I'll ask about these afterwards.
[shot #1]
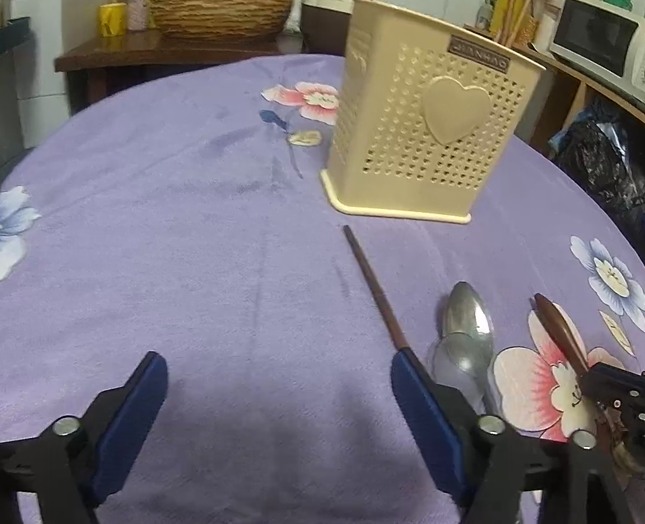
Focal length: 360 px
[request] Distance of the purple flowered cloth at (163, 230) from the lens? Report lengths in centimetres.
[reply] 21.1 centimetres
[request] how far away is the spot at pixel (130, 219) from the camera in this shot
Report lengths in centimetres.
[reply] 21.2 centimetres
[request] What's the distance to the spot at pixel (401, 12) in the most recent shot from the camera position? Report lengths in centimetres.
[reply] 16.4 centimetres
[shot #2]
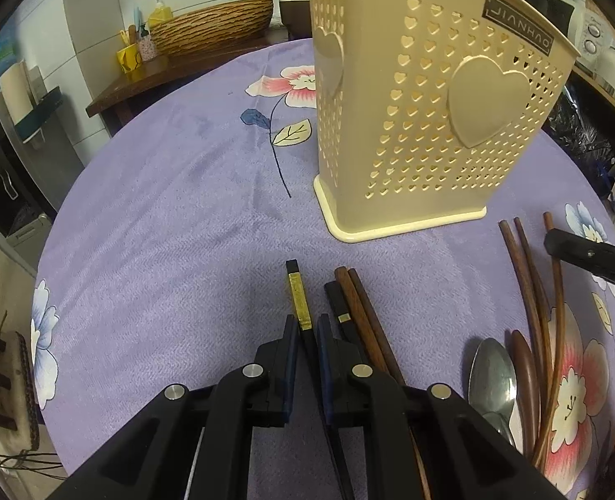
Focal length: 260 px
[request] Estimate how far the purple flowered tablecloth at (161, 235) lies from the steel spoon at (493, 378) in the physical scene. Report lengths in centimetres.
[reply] 22.0 centimetres
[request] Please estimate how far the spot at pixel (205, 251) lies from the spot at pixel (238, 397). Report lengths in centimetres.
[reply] 10.6 centimetres
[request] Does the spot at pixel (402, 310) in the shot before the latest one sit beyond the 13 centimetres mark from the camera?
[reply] Yes
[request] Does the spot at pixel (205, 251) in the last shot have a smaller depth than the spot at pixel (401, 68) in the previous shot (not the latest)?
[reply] Yes
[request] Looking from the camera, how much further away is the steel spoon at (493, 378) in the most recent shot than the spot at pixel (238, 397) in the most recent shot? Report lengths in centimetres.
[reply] 2.6 centimetres
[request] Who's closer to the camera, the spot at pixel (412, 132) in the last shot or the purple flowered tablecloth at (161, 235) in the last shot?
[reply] The spot at pixel (412, 132) in the last shot
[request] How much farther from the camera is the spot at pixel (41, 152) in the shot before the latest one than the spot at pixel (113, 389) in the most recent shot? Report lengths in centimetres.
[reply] 14.9 centimetres
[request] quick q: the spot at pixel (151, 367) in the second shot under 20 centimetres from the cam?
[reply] Yes
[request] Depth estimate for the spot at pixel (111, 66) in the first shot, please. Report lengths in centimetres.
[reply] 65.3 centimetres
